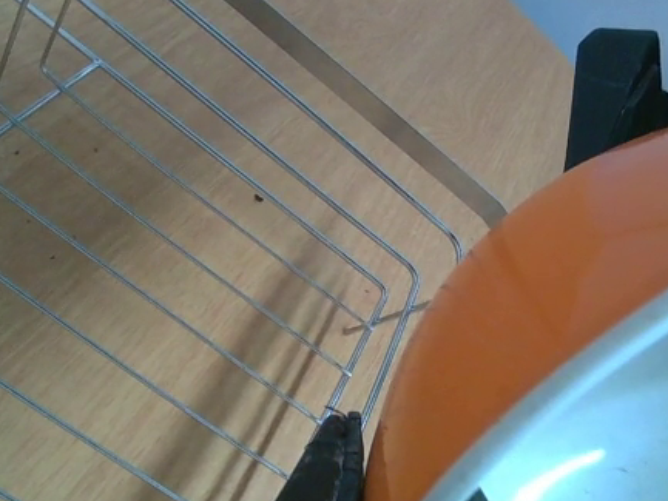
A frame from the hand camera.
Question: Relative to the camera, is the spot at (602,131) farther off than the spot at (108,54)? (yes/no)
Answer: No.

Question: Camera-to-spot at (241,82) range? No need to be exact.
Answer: 388 mm.

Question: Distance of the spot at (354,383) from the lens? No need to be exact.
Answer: 334 mm.

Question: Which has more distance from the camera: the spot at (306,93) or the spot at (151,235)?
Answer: The spot at (306,93).

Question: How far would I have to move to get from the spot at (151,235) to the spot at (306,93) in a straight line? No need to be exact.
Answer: 161 mm.

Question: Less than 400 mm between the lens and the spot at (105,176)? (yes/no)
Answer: Yes.

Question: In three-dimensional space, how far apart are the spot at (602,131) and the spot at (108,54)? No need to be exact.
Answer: 295 mm.

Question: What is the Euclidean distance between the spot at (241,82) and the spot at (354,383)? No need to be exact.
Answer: 201 mm.

